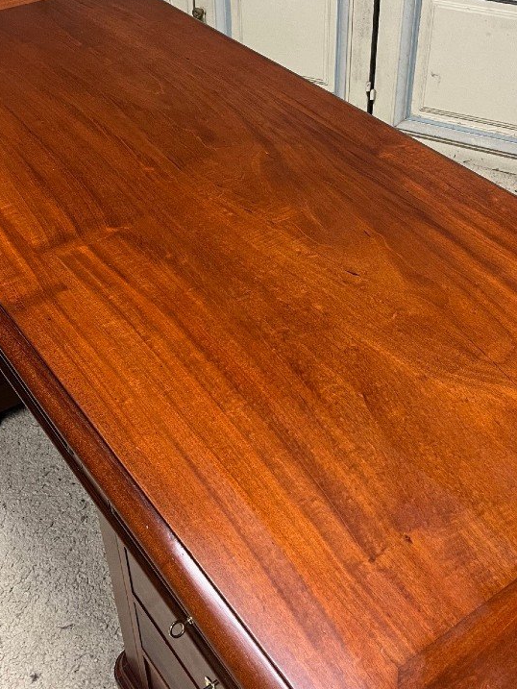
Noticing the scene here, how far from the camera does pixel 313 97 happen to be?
1577 mm

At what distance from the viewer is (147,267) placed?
3.81ft

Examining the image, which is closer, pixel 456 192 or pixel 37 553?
pixel 456 192

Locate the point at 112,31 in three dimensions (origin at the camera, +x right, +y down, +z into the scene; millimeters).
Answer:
(-319, -685, 1804)

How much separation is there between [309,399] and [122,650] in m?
0.74

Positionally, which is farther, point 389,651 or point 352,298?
point 352,298

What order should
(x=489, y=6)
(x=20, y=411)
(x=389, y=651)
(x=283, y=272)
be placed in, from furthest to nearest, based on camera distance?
(x=489, y=6), (x=20, y=411), (x=283, y=272), (x=389, y=651)

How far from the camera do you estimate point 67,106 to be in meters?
1.53

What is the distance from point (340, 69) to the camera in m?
2.77

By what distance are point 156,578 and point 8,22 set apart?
1377 millimetres

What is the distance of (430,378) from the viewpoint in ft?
3.29

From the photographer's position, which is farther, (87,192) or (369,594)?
(87,192)

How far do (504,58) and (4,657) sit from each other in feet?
6.79

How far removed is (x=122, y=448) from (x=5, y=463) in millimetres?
1011

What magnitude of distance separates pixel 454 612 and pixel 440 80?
7.12ft

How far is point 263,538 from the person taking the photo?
2.76 ft

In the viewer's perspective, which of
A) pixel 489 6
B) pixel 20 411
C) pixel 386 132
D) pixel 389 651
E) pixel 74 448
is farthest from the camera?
pixel 489 6

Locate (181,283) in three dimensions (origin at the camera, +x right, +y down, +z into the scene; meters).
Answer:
(-0.10, -0.08, 1.13)

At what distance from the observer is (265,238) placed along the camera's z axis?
1.22m

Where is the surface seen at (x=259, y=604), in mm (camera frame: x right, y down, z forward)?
(1, 237, 792)

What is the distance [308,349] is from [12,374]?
1.34 feet

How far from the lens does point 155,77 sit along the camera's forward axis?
163 cm

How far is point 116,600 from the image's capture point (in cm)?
126
